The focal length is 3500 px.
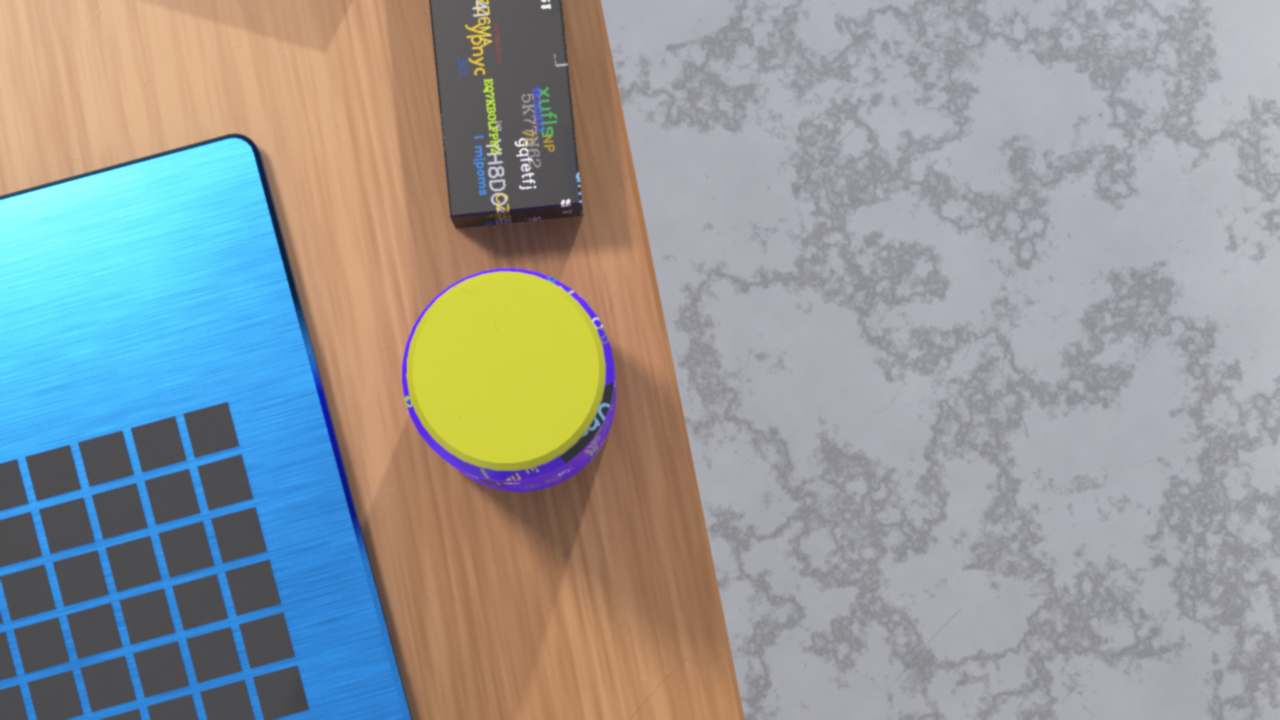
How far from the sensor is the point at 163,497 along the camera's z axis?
122.0 centimetres

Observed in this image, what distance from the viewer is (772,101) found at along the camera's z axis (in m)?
2.066

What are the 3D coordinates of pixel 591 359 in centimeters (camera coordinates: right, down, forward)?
(-1.5, 0.0, 110.0)

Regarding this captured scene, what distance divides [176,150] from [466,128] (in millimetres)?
106

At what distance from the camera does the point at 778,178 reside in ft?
6.768

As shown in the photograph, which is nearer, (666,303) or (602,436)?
(602,436)

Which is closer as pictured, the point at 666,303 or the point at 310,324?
the point at 310,324

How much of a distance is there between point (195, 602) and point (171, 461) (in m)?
0.050

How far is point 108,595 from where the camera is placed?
1.218 m

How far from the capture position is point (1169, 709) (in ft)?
6.696

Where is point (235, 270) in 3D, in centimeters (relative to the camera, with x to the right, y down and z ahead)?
(-14.2, -3.1, 122.7)

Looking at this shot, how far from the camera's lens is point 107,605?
1217 mm

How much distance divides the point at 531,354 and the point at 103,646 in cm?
21.7

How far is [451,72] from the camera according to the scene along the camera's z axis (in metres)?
1.207

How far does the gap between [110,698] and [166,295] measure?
142 mm

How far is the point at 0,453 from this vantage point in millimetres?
1222

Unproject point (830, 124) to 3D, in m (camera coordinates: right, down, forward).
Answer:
(0.112, -0.139, 2.065)

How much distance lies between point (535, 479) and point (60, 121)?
0.779 feet

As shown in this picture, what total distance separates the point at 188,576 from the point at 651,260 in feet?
0.646

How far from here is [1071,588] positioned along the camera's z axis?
2046mm
